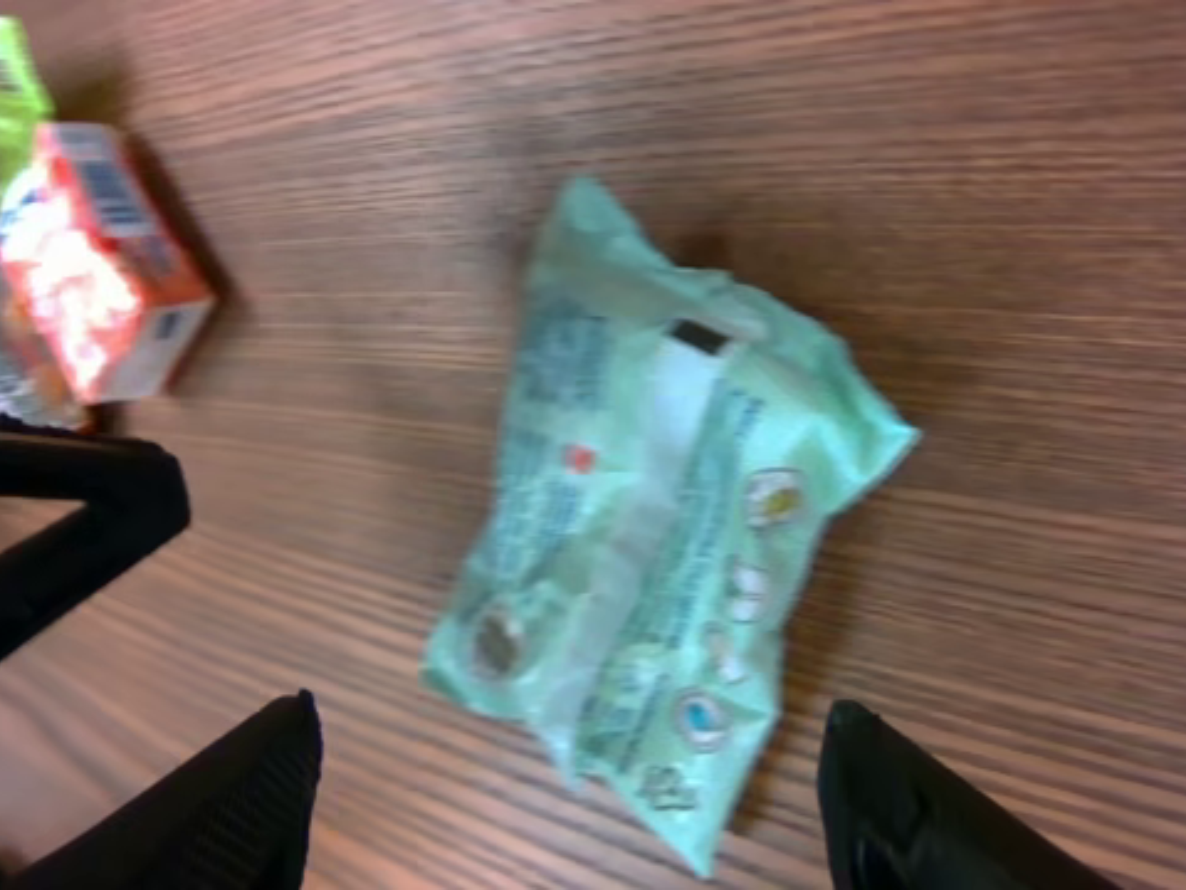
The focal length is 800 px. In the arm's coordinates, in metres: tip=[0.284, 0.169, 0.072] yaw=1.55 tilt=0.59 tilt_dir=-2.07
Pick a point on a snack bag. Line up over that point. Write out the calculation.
Snack bag: pixel (700, 433)
Going straight down, the gripper lands at: (728, 598)
Error right in the image ≈ -0.005 m
Error up in the image ≈ 0.030 m
Image right, in the arm's axes = (cos(yaw), sin(yaw)) = (cos(1.55), sin(1.55)) = (0.021, 1.000)
Image up, in the arm's axes = (-sin(yaw), cos(yaw)) = (-1.000, 0.021)
Move = error right * image right + error up * image up = -0.005 * (0.021, 1.000) + 0.030 * (-1.000, 0.021) = (-0.030, -0.004) m
Target = tip + move = (0.284, 0.169) + (-0.030, -0.004) = (0.254, 0.165) m
Length of the move = sqrt((-0.030)^2 + (-0.004)^2) = 0.030 m
Lined up before the move (within 0.02 m)? 0.030 >= 0.02, so no
